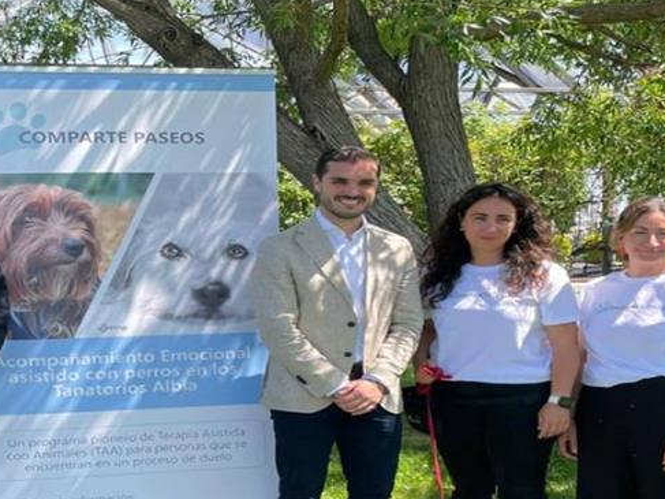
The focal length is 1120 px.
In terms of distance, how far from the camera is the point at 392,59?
6913 millimetres

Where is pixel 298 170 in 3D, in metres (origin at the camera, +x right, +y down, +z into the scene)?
(-0.20, -0.45, 6.48)

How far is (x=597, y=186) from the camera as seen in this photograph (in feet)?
27.7

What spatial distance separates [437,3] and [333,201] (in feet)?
3.00

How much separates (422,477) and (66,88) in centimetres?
380

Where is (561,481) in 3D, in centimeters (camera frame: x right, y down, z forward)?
(141, 145, 725)

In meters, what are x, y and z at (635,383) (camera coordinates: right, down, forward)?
(1.08, 0.49, 4.28)

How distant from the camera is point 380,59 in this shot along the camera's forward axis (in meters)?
6.86

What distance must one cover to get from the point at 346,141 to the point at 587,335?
2585mm

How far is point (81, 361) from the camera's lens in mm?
4417

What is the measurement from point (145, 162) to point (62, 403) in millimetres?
1043

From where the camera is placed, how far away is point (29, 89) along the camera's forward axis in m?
4.40

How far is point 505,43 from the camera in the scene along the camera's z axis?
5206mm

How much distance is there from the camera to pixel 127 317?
14.8 ft

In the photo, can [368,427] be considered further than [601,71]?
No

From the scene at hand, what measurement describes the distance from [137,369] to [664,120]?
3484 millimetres

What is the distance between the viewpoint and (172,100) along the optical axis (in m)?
4.65

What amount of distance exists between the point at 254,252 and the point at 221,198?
0.26 meters

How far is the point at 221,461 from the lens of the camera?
15.2 ft

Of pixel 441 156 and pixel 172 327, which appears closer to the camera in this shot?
pixel 172 327
